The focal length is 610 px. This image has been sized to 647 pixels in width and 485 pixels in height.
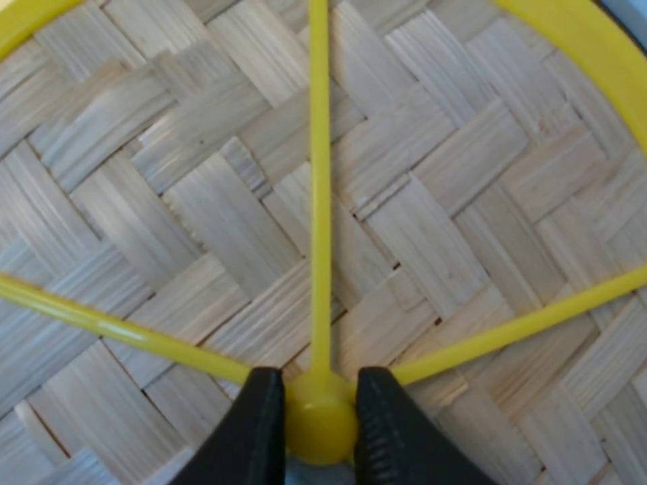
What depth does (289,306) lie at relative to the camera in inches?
4.41

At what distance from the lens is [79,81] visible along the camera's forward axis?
11.2cm

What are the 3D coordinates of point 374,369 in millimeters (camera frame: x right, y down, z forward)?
(9, 23, 112)

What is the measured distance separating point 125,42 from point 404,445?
0.282ft

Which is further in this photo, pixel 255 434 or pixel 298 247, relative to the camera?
pixel 298 247

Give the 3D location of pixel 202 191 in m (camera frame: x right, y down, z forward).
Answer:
(-0.022, -0.009, 0.112)

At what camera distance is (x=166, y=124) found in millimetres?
112

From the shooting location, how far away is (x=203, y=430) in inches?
4.29

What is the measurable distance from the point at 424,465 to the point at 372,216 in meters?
0.050

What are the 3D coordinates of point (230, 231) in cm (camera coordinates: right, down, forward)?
(-1.7, -0.2, 11.2)

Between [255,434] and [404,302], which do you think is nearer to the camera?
[255,434]

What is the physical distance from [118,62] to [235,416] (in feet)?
0.221

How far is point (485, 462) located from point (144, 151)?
0.086 meters

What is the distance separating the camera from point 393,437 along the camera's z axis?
0.088 m

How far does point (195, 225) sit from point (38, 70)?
41mm

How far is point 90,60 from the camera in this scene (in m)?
0.112

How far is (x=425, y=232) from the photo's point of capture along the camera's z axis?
118 mm

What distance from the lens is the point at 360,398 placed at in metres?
0.104

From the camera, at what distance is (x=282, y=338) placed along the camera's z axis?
111 millimetres

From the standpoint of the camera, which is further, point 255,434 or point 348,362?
point 348,362

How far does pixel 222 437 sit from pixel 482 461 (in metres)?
0.055
